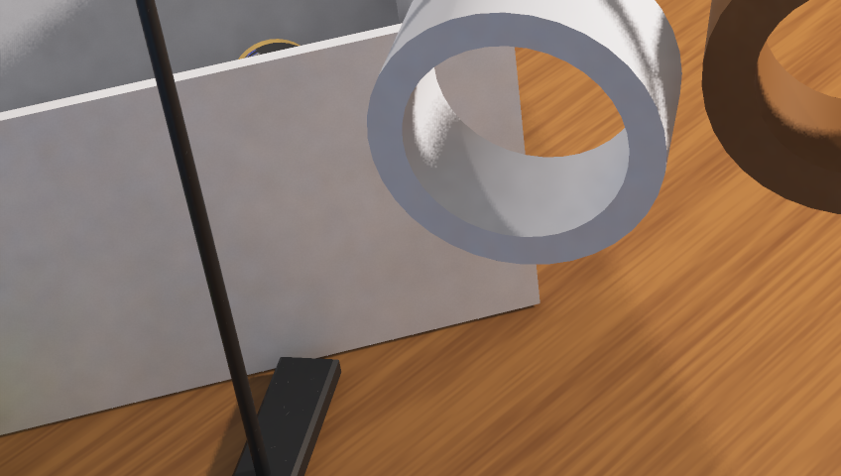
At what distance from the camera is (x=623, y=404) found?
0.764 meters

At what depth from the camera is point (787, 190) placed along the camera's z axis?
588mm

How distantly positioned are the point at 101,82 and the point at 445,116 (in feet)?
1.602

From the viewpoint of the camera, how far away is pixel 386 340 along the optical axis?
0.818 m

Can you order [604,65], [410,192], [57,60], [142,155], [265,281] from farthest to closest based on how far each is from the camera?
1. [57,60]
2. [265,281]
3. [142,155]
4. [410,192]
5. [604,65]

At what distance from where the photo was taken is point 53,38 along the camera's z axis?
1005 millimetres

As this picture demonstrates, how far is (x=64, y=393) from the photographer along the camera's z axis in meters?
0.791

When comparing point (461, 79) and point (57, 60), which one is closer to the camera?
point (461, 79)

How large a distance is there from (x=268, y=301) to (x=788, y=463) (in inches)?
9.96

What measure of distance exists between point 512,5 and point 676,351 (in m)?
0.316

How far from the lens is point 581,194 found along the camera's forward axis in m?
0.573

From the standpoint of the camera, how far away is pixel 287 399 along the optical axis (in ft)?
2.550

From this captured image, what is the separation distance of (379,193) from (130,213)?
115mm

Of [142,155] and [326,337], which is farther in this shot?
[326,337]

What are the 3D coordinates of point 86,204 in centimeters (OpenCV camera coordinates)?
(-14.9, -1.5, 73.4)

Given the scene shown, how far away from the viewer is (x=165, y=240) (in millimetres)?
754

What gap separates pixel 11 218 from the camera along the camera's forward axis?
0.729 m

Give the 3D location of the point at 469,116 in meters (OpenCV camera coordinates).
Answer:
(0.022, -0.056, 0.753)

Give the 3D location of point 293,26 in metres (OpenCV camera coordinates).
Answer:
(-0.080, -0.134, 1.038)

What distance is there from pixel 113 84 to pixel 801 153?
1.842 feet

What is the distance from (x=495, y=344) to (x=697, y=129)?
0.688 feet

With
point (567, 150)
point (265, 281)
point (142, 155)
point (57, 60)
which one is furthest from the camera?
point (57, 60)
